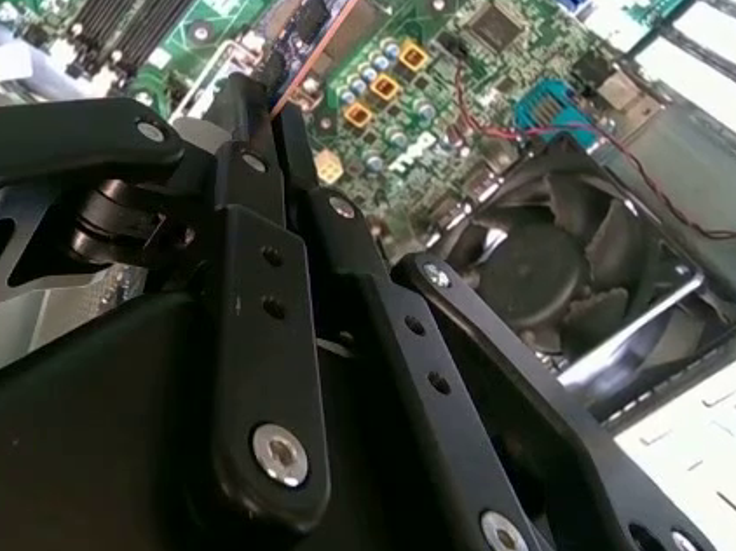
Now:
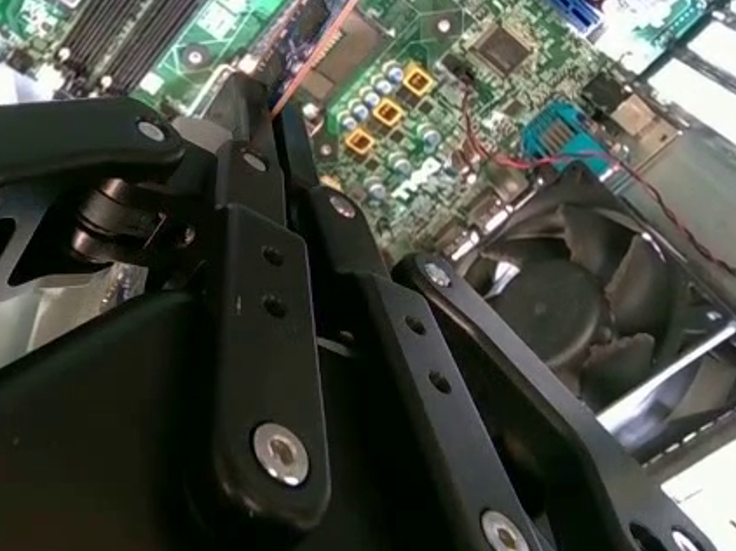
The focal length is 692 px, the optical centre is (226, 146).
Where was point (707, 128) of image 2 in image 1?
[689, 102]
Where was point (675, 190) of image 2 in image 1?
[656, 160]
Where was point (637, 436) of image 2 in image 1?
[611, 384]
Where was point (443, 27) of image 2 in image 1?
[438, 5]
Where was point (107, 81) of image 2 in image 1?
[117, 55]
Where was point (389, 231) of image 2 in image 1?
[386, 202]
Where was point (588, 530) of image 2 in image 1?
on the gripper
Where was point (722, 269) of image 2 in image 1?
[696, 231]
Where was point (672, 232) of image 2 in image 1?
[650, 198]
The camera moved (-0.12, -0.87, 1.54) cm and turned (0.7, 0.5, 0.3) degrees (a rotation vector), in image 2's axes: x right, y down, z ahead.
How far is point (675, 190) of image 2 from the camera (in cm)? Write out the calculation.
In image 1: (656, 160)
Lens distortion: small
Without the rotation = (656, 160) rotated by (-0.7, -0.5, -0.3) degrees = (648, 166)
Shift in x = 648 - 675 = -27 px
Pixels from centre = 648 - 226 = 422 px
Depth = (focal length × move right - pixels from centre × move ahead) / shift = (692 × (-0.12) - 422 × 1.54) / (-27) = (-83.04 - 649.88) / (-27) = -732.92 / (-27) = 27.1 cm
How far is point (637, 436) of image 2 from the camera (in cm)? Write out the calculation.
In image 1: (611, 384)
Lens distortion: small
Without the rotation = (611, 384) rotated by (-0.7, -0.5, -0.3) degrees = (606, 390)
Shift in y = 390 - 436 = -46 px
Pixels from centre = 390 - 146 = 244 px
Depth = (focal length × move down - pixels from centre × move ahead) / shift = (692 × (-0.87) - 244 × 1.54) / (-46) = (-602.04 - 375.76) / (-46) = -977.8 / (-46) = 21.3 cm
